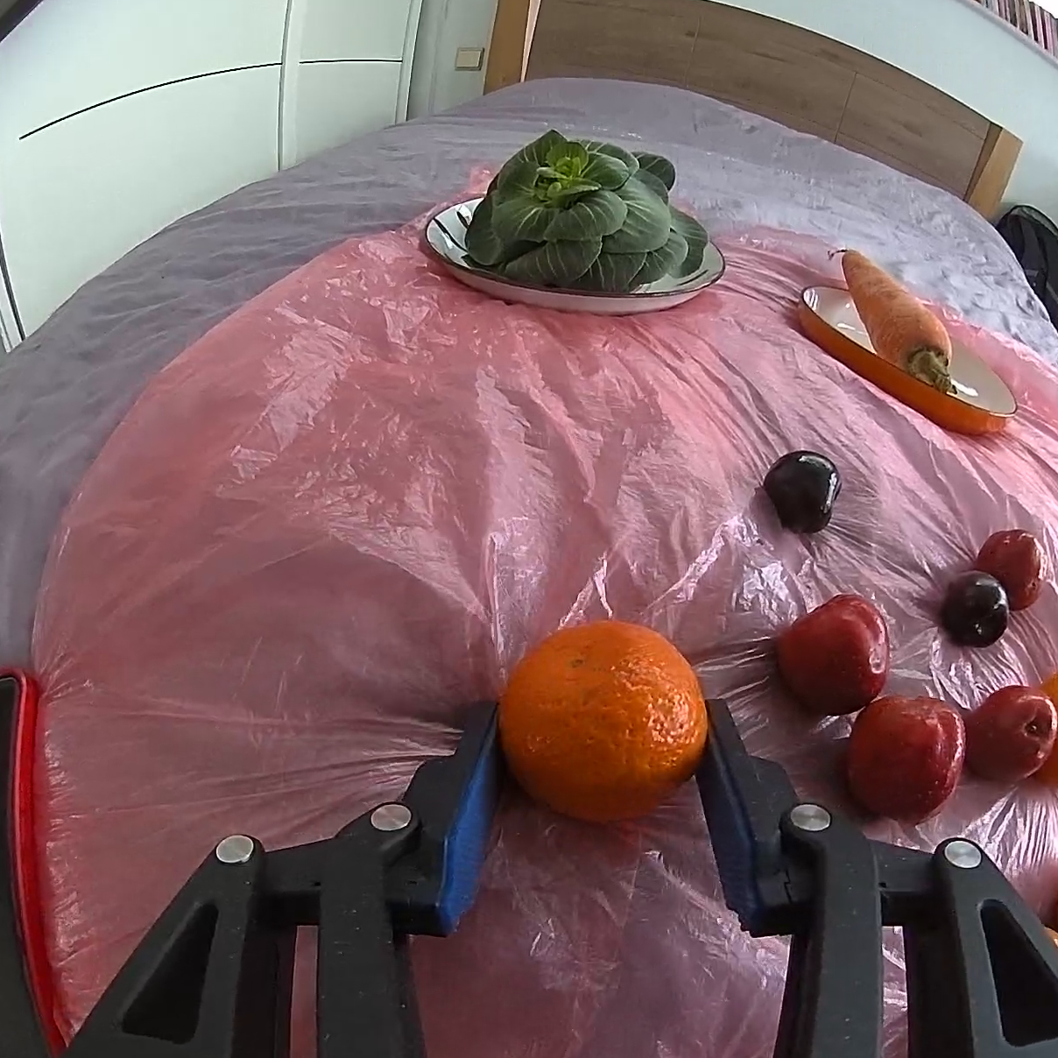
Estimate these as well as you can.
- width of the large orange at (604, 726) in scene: 1.6 in
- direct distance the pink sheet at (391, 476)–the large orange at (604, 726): 3.5 in
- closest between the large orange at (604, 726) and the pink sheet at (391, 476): the large orange
